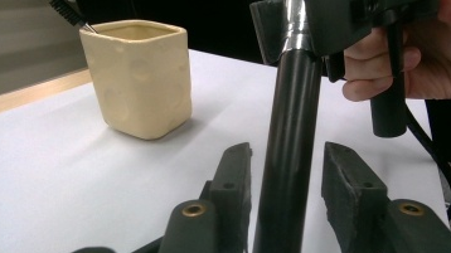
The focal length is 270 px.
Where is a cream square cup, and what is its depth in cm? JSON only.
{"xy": [137, 49], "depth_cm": 24.1}
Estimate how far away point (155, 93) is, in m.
0.271
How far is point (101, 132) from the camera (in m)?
0.305
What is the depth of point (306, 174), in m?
0.096
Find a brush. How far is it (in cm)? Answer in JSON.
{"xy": [72, 15], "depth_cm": 25.0}
